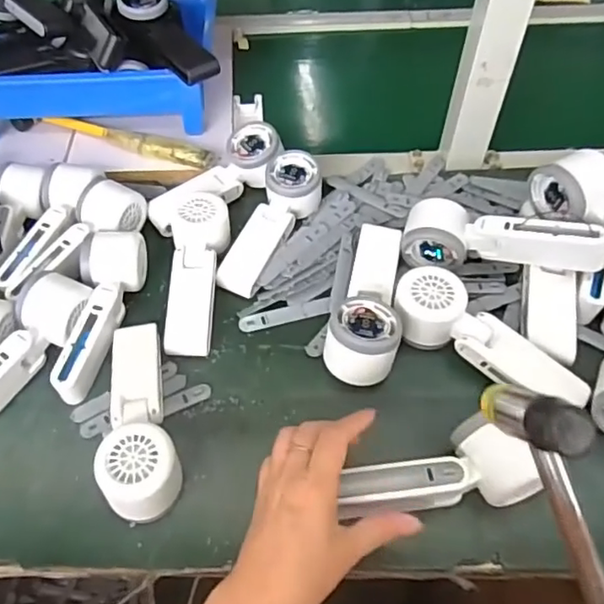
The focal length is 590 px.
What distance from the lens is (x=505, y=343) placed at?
0.517 metres

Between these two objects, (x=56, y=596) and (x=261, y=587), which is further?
(x=56, y=596)

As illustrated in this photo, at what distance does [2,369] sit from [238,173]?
1.037 feet

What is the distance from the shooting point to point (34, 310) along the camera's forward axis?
51.0cm

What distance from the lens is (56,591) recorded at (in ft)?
3.508

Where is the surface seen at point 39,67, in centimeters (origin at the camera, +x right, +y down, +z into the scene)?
(-32.1, -28.7, 66.4)

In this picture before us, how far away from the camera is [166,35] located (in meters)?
0.634

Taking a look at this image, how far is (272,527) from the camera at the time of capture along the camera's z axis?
39.2 cm

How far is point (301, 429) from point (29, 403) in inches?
9.75

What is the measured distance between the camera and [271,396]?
518 millimetres

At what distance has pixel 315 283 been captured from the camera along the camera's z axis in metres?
0.572

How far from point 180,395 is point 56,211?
0.785 feet

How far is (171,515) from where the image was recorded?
45.6 centimetres

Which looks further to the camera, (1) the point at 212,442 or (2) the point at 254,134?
(2) the point at 254,134

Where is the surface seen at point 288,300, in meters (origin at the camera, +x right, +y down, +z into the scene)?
(-0.015, -0.002, 0.569)

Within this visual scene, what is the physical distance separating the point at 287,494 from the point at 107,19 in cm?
54.5

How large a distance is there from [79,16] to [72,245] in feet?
0.988

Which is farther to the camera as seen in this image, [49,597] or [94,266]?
[49,597]

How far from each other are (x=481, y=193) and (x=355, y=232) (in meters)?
0.159

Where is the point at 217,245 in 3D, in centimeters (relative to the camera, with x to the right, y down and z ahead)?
(-8.5, -5.6, 57.7)

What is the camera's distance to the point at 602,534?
1.543 ft

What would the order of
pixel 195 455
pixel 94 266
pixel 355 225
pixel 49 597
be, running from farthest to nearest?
pixel 49 597, pixel 355 225, pixel 94 266, pixel 195 455

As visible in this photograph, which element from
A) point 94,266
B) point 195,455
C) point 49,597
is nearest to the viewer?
point 195,455
